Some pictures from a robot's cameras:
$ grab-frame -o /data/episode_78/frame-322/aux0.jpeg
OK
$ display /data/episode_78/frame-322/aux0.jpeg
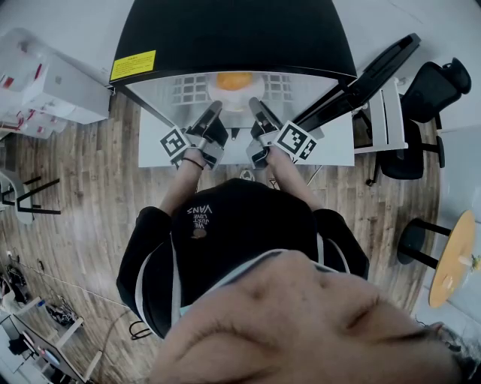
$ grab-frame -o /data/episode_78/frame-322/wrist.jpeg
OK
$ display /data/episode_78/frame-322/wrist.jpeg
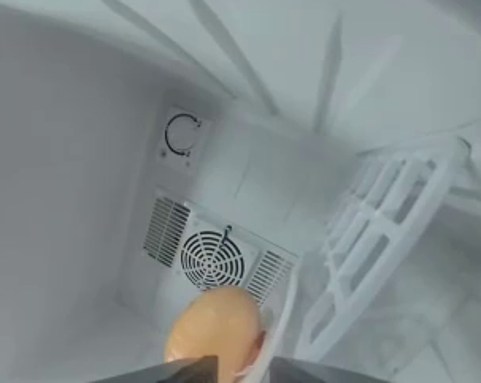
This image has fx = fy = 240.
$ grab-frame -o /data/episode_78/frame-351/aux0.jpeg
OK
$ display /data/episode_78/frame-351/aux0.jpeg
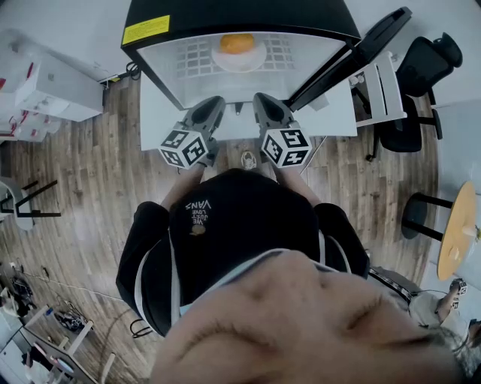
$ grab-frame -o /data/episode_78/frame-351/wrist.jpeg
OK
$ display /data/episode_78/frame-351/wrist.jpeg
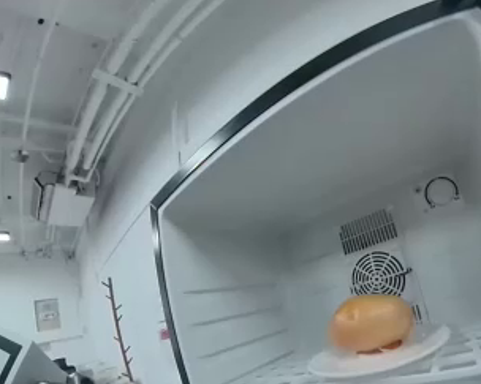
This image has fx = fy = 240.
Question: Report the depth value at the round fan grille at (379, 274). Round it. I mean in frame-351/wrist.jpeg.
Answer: 28cm

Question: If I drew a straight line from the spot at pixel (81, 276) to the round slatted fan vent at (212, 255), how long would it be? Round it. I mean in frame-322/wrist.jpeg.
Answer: 17cm

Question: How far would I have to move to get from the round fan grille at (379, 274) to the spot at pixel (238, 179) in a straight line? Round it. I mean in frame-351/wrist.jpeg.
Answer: 23cm

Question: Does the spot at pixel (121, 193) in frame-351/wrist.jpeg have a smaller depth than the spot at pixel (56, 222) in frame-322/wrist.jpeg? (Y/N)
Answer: N

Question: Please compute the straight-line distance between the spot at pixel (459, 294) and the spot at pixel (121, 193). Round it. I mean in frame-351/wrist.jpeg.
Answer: 288cm

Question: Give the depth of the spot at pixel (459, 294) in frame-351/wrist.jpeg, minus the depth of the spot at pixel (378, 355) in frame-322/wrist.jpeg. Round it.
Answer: -4cm

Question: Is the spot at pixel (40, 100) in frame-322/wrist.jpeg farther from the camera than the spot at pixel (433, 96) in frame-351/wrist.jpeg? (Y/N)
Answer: N

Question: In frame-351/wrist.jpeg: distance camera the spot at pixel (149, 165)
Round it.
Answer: 219cm

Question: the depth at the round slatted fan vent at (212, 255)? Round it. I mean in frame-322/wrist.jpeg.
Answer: 27cm

